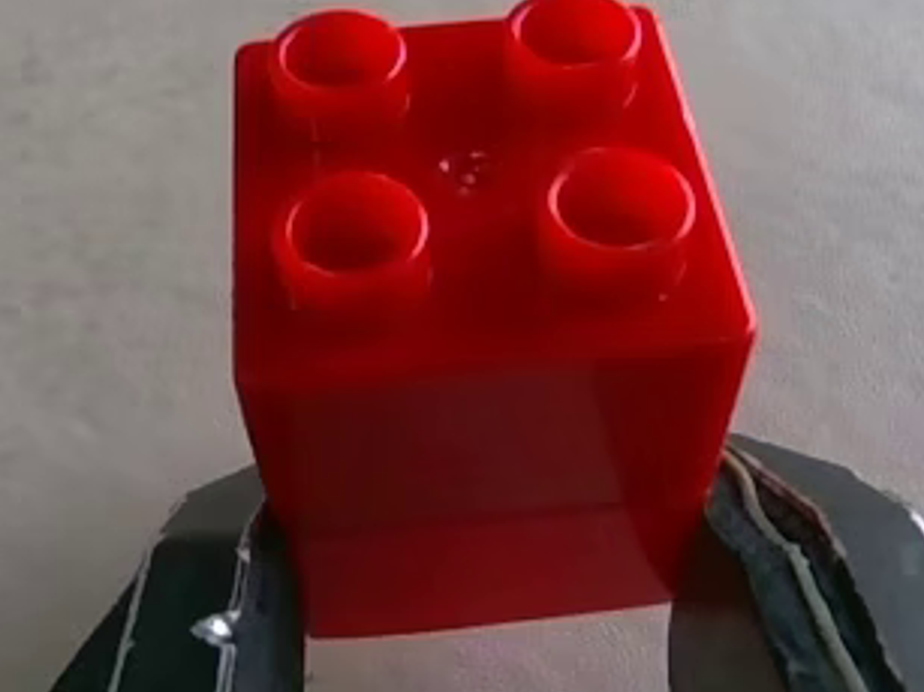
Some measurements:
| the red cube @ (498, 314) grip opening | 32 millimeters. |
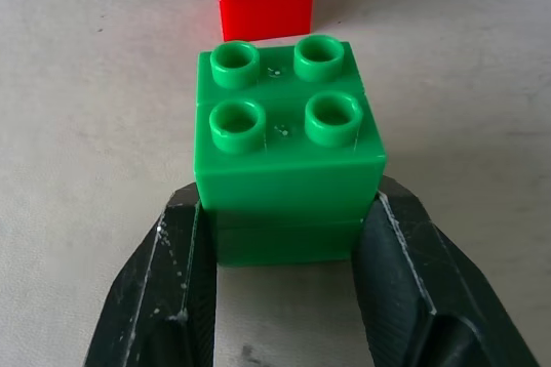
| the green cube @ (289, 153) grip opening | 33 millimeters. |
